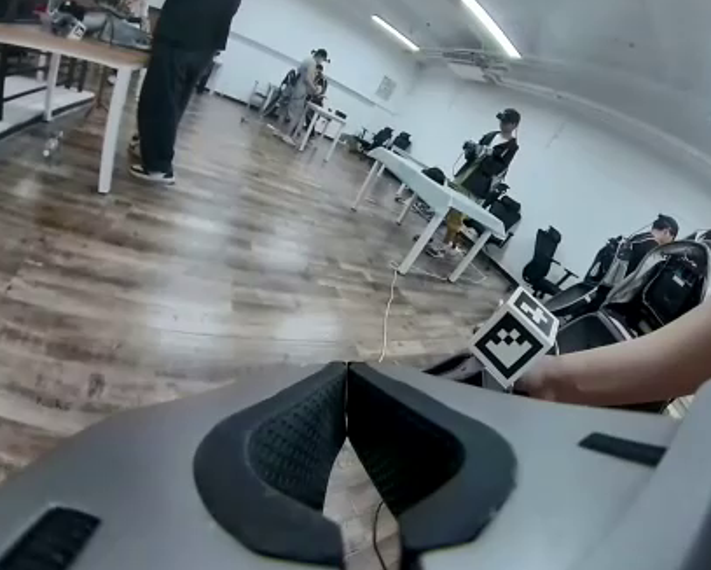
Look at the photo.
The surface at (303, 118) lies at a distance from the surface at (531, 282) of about 425.0 centimetres.
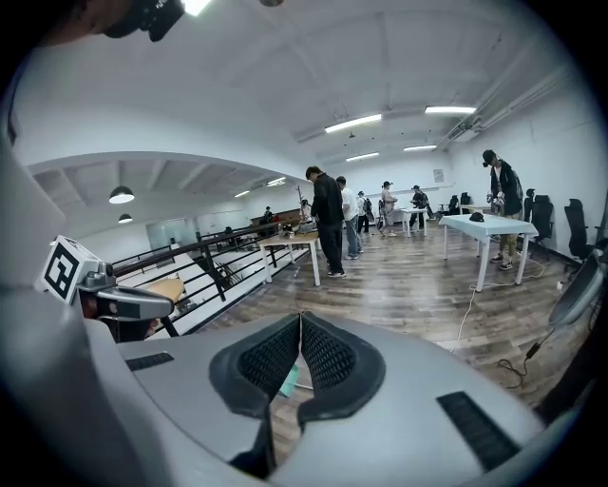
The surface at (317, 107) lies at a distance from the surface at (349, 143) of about 244.6 centimetres.
